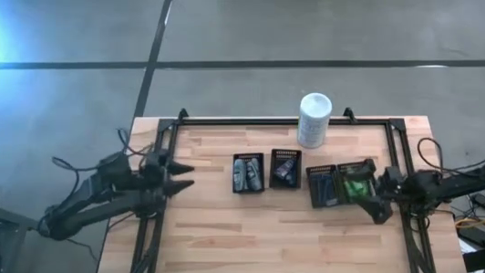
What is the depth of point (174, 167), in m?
0.85
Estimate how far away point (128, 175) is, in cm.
75.3
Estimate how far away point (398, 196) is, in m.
0.79
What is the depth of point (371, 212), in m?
0.76
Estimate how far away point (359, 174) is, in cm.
81.0
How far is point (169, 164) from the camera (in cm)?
84.6
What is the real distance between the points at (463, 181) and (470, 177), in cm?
1.9
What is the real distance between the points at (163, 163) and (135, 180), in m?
0.10
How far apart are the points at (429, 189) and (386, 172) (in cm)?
11.0
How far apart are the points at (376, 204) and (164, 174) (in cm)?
58.8
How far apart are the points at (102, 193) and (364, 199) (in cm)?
67.4
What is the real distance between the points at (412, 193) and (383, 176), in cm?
8.4
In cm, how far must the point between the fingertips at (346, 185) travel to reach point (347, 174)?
3.6
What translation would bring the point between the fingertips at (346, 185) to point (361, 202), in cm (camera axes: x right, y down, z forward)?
3.3, 4.1, -2.1
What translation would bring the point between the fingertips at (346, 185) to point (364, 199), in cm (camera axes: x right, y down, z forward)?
3.7, 3.3, -3.0
